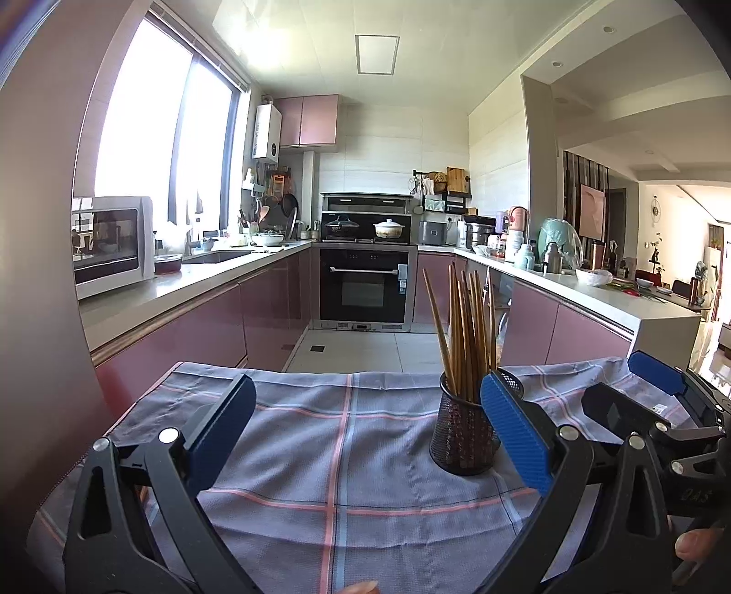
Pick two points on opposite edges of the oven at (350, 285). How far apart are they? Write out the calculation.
Real span ~ 90.3 cm
Opposite edges: (314, 284), (414, 289)
Apparent span = sqrt((414 - 314)**2 + (289 - 284)**2) = 100 px
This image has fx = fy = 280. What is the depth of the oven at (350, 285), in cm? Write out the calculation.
Depth = focal length * real span / apparent span = 280 * 90.3 / 100 = 252.8 cm
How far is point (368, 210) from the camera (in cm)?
281.0
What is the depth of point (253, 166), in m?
2.254
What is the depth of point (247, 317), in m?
1.050
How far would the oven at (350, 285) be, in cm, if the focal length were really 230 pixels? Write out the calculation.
Depth = focal length * real span / apparent span = 230 * 90.3 / 100 = 207.7 cm
